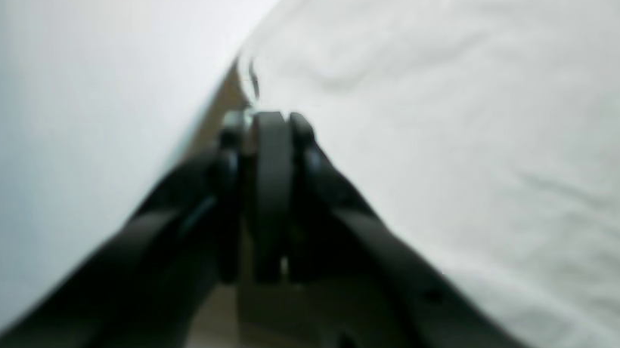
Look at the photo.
The t-shirt at (520, 115) lies at a distance from the point at (526, 168) of about 1.3in.
Checking the point at (466, 135) against the point at (420, 315), the one with less depth is the point at (420, 315).
The Euclidean distance from the point at (549, 234) to the point at (420, 315) measures 9.2in.
From where the picture was taken, the t-shirt at (520, 115) is about 10.6in away.
The point at (549, 234) has a depth from the camera of 10.3in.
Depth-wise, of the point at (526, 168) and the point at (365, 311), the nearer is the point at (365, 311).
